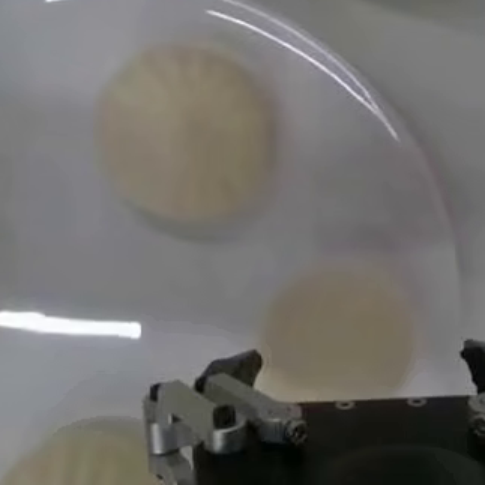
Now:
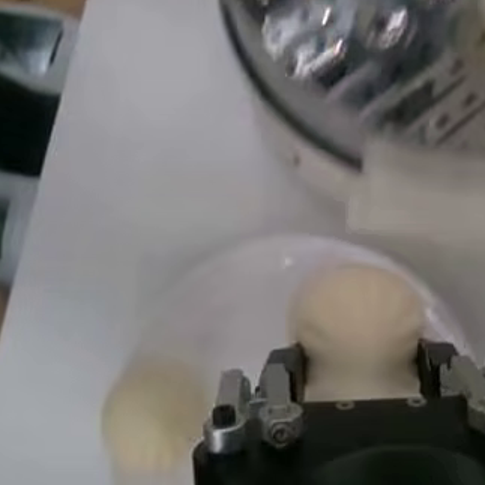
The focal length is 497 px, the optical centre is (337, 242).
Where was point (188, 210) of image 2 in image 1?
out of view
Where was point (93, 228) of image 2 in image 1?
out of view
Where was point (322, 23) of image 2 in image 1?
out of view
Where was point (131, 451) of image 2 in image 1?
out of view
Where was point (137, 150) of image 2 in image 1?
out of view
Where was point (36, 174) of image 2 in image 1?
out of view
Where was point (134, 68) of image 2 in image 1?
out of view
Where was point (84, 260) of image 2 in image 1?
out of view
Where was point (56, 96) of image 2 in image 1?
out of view
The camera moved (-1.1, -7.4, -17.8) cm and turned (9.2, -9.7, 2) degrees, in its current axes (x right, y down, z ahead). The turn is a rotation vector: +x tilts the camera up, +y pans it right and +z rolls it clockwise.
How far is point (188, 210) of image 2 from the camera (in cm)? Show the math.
Match in image 1: out of view, so can't triangulate
Estimated depth ≈ 45.4 cm
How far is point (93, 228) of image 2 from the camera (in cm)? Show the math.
Match in image 1: out of view, so can't triangulate
Estimated depth ≈ 44.1 cm
